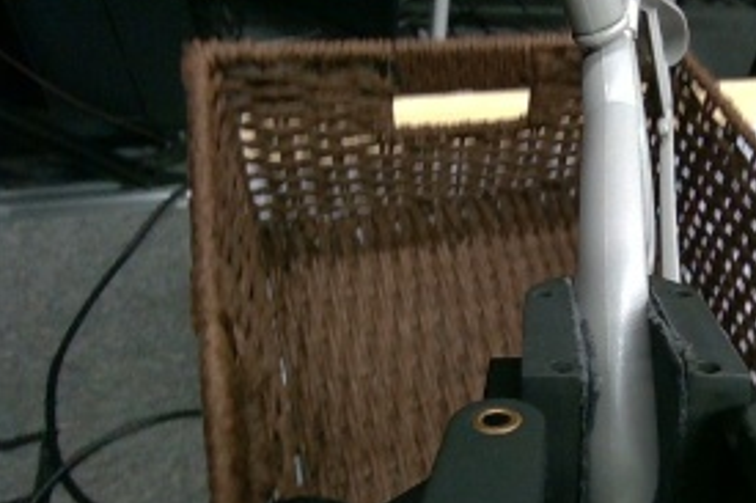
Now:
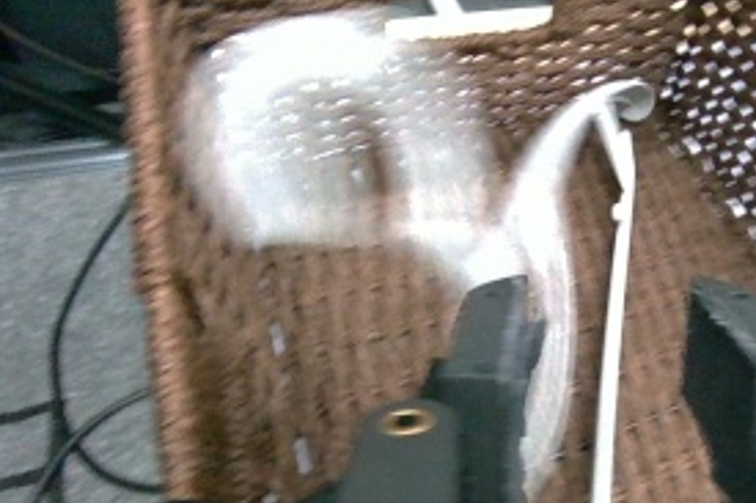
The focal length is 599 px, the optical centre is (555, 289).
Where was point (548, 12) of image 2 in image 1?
[527, 105]
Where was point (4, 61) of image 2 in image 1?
[32, 108]
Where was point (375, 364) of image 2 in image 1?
[365, 396]
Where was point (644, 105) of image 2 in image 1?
hidden
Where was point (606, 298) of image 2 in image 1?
hidden
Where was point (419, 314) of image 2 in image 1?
[405, 356]
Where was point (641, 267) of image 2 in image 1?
hidden
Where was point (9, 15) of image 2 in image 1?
[44, 66]
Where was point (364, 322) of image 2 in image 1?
[358, 361]
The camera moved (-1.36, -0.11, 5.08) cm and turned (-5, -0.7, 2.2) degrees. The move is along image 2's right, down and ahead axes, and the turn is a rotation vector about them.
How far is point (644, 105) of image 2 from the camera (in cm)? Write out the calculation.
Match in image 1: hidden, so can't triangulate
Estimated depth ≈ 37.1 cm
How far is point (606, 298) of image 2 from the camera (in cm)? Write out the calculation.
Match in image 1: hidden, so can't triangulate
Estimated depth ≈ 30.2 cm
